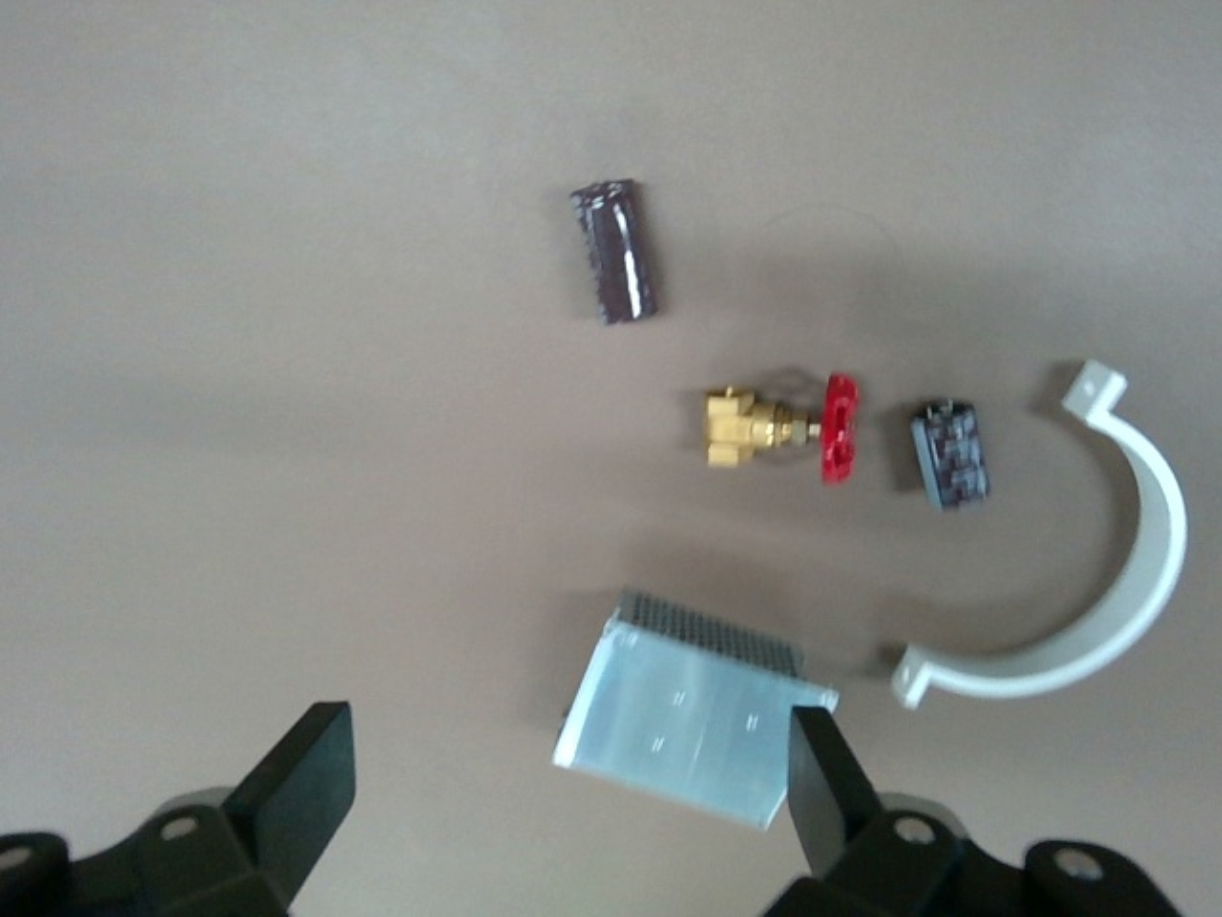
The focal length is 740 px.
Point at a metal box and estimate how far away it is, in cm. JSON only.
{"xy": [690, 723], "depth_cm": 40.0}
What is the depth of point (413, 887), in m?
0.507
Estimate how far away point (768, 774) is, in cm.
40.7
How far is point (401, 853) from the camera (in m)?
0.497
